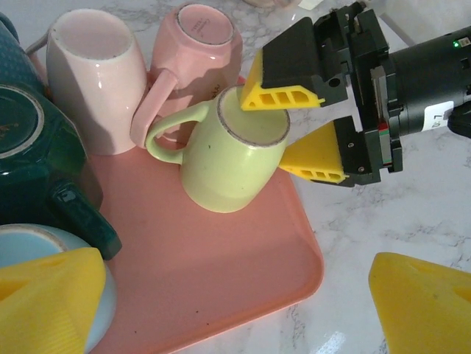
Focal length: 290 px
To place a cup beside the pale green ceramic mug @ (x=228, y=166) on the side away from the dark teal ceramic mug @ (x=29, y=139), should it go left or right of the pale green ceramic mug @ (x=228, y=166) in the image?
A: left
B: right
B: right
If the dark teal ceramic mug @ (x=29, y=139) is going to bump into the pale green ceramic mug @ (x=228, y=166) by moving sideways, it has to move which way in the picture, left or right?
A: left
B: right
B: right
